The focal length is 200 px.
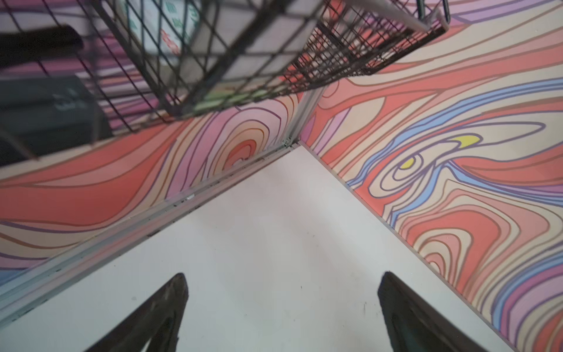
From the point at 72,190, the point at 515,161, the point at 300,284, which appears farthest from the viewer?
the point at 515,161

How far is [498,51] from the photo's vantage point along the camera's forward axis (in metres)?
0.32

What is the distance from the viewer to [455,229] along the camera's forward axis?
1.440 feet

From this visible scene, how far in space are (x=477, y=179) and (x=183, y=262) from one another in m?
0.55

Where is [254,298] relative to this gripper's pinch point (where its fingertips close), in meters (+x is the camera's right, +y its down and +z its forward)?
(-0.042, 0.118, 0.189)

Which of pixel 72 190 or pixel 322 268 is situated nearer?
pixel 72 190

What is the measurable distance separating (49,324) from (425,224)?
25.13 inches

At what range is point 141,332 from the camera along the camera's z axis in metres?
0.07

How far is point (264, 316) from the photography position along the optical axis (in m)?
0.28

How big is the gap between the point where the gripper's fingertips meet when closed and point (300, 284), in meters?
0.26

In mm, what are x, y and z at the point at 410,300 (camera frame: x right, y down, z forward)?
(48, 45, 75)

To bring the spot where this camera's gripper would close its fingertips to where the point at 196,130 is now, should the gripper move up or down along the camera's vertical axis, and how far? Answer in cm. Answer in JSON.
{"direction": "up", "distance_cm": 11.3}

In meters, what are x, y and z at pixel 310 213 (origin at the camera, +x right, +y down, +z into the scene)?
(0.057, 0.081, 0.419)

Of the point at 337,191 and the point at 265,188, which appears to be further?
the point at 337,191

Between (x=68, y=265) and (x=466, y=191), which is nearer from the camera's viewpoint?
(x=68, y=265)

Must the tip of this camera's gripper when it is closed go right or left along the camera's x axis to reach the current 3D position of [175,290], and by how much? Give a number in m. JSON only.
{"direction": "left", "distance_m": 0.046}

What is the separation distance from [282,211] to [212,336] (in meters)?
0.21

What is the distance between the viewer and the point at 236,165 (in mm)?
471

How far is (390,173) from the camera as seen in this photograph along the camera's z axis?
480 mm

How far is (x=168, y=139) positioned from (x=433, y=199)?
0.54 m

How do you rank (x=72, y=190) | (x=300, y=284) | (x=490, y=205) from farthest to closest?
1. (x=490, y=205)
2. (x=300, y=284)
3. (x=72, y=190)

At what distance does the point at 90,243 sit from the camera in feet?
0.90

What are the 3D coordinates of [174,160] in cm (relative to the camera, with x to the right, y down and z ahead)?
(-17.4, -1.8, 31.4)

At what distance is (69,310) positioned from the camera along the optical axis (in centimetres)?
21.1

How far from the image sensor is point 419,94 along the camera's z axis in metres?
0.39

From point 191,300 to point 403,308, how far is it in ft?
0.87

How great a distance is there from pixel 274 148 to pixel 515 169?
0.48 meters
